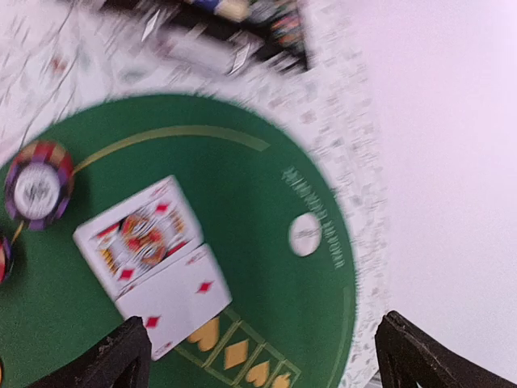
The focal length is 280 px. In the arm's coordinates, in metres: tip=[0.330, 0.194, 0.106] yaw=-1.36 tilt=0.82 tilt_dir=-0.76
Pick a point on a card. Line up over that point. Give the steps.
Card: at (187, 294)
Going straight down, the gripper lands at: (159, 271)
Gap right in the image ≈ 0.020 m
Gap up in the image ≈ -0.021 m
Image right, in the arm's axes = (cos(yaw), sin(yaw)) = (cos(-1.36), sin(-1.36)) = (0.209, -0.978)
Image up, in the arm's axes = (-sin(yaw), cos(yaw)) = (0.978, 0.209)
Move = gap right * image right + gap up * image up = 0.020 * (0.209, -0.978) + (-0.021) * (0.978, 0.209) = (-0.016, -0.024) m
New position = tip + move = (0.330, 0.194) + (-0.016, -0.024) = (0.314, 0.170) m
Distance to move = sqrt((-0.016)^2 + (-0.024)^2) = 0.029 m
Already lined up (within 0.02 m)? 0.029 >= 0.02, so no
